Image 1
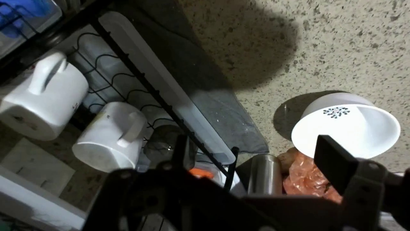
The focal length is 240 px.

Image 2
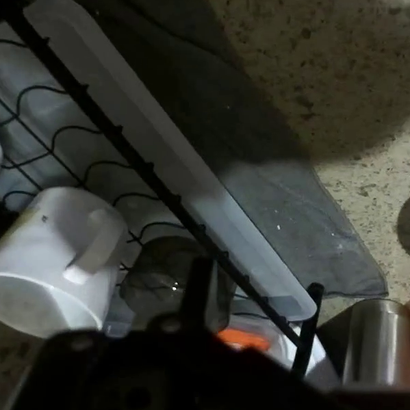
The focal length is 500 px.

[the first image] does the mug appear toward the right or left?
left
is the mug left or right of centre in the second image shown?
left
